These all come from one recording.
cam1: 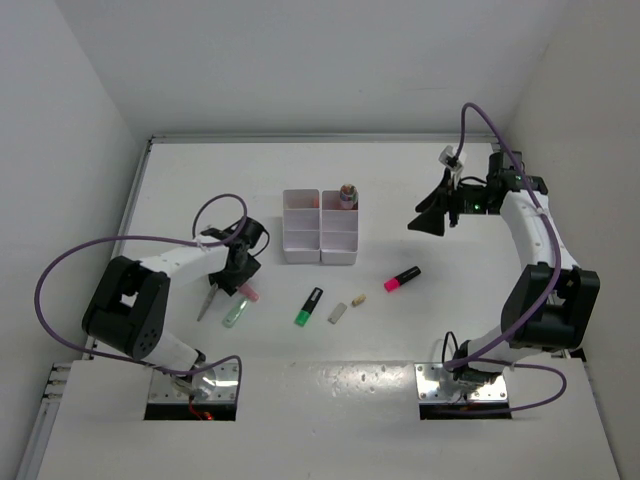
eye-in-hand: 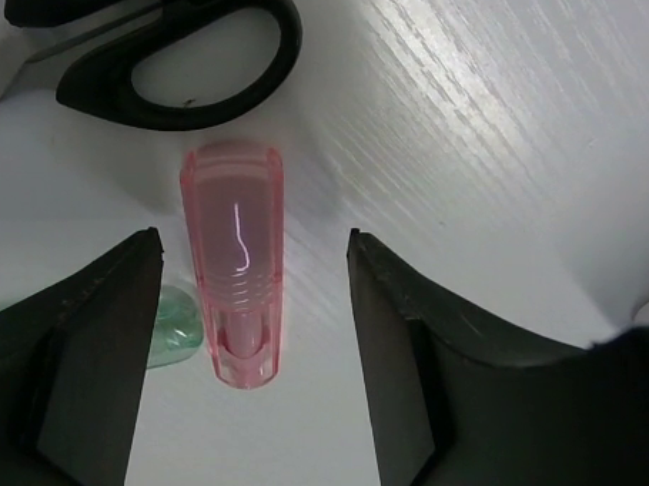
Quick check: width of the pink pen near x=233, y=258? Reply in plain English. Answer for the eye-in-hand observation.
The breadth of the pink pen near x=233, y=258 is about 0.026 m.

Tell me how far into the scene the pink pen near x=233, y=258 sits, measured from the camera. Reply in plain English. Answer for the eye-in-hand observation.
The depth of the pink pen near x=233, y=258 is 0.157 m.

